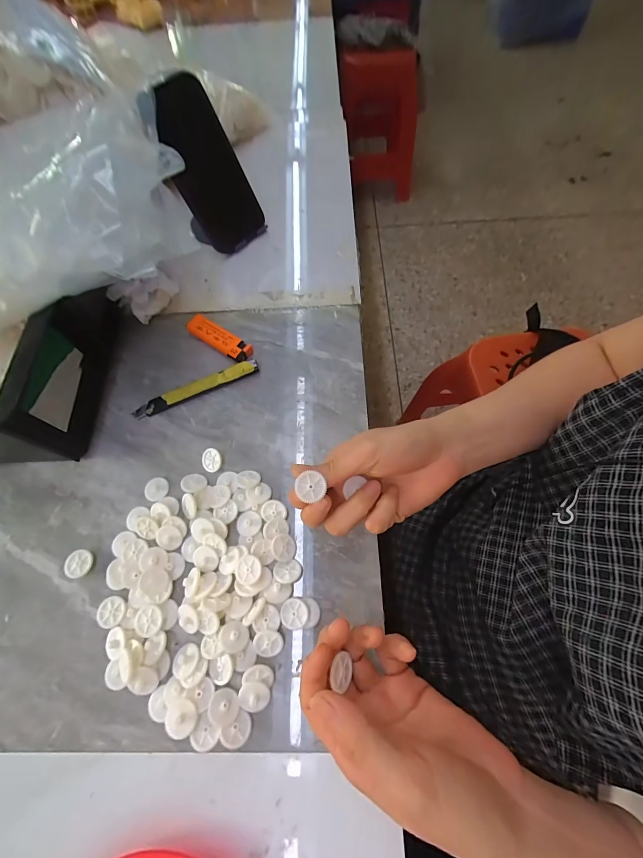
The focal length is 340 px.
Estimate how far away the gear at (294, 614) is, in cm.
25.8
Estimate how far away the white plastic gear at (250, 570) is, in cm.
26.9
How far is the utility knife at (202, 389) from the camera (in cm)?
34.8
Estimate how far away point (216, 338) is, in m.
0.365
